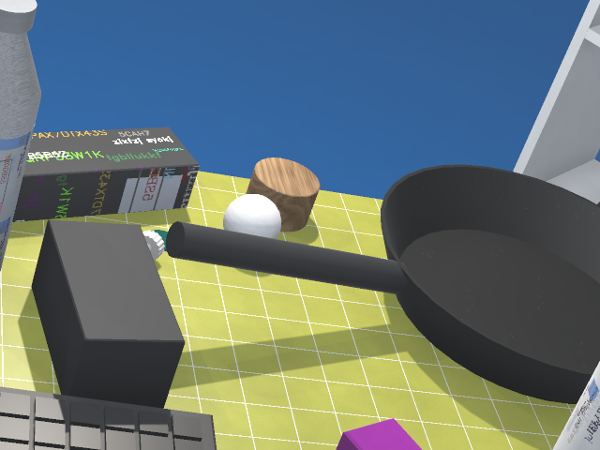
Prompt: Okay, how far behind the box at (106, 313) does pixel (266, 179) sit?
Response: ~21.1 cm.

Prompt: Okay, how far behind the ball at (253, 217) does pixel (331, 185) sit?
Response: ~181.7 cm.

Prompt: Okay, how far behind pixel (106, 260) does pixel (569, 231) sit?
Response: ~26.1 cm.

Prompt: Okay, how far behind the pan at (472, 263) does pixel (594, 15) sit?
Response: ~104.0 cm.

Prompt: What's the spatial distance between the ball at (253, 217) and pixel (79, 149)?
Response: ~12.4 cm.

